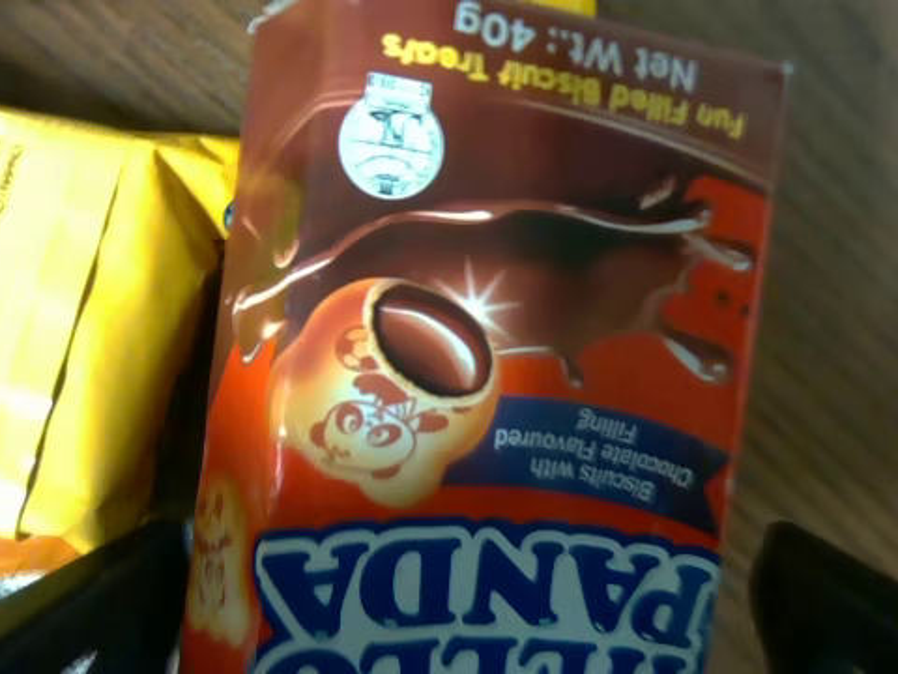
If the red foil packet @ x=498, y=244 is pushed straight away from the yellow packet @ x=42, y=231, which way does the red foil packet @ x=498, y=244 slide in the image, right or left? right
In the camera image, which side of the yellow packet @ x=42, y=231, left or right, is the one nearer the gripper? right
